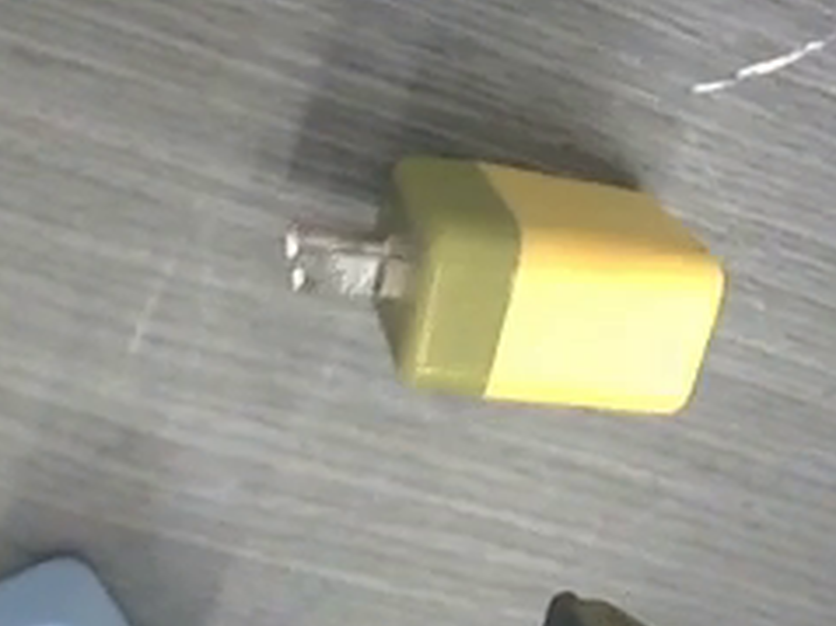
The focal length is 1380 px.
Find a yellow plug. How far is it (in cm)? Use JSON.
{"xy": [522, 285], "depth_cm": 19.2}
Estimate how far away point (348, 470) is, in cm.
25.2
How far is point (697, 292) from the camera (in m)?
0.20
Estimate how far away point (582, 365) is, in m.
0.20
